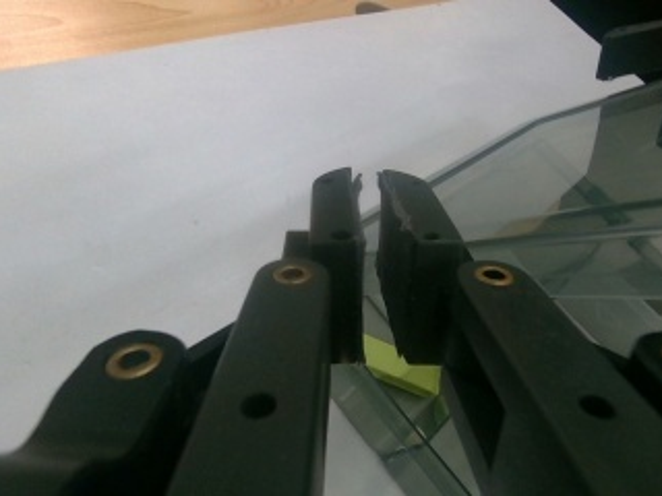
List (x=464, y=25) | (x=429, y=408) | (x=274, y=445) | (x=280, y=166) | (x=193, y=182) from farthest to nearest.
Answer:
(x=464, y=25) > (x=280, y=166) > (x=193, y=182) > (x=429, y=408) > (x=274, y=445)

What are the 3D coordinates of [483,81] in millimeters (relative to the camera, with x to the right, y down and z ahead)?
(126, -138, 370)

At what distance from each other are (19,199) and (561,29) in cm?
55.3

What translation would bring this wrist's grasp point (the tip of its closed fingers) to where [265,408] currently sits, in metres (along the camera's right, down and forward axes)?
(-0.014, 0.024, -0.055)

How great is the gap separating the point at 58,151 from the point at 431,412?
20.3 centimetres

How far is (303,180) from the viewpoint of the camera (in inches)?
9.65

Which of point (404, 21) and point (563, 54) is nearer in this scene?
point (404, 21)

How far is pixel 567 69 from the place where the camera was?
1.459 feet

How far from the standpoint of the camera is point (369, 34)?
1.145ft

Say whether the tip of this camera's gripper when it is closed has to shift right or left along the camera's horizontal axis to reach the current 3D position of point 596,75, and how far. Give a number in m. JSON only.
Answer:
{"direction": "right", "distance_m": 0.140}

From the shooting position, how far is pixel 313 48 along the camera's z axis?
0.31 meters

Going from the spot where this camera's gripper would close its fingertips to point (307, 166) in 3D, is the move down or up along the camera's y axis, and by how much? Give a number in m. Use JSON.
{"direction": "up", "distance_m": 0.041}

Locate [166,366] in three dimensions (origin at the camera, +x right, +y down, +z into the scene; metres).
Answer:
(-0.022, 0.016, 0.061)

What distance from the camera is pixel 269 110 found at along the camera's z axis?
0.27 m

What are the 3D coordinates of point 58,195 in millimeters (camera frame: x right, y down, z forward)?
(-117, -23, 194)

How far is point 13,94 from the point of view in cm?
21.3

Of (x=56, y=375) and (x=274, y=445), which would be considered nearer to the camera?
(x=274, y=445)

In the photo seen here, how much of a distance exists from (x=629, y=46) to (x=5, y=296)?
308 millimetres

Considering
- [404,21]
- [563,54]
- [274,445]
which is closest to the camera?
[274,445]

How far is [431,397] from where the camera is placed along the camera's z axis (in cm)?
19.4

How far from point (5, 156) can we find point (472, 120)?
28.8cm

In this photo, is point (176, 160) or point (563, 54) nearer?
point (176, 160)

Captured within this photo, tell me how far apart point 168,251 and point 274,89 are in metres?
0.13

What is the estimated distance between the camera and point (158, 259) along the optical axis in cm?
19.3

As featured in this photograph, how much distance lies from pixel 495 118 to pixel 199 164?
23.3 centimetres

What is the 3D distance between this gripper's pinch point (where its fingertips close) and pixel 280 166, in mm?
147

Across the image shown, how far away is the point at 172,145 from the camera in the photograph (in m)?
0.23
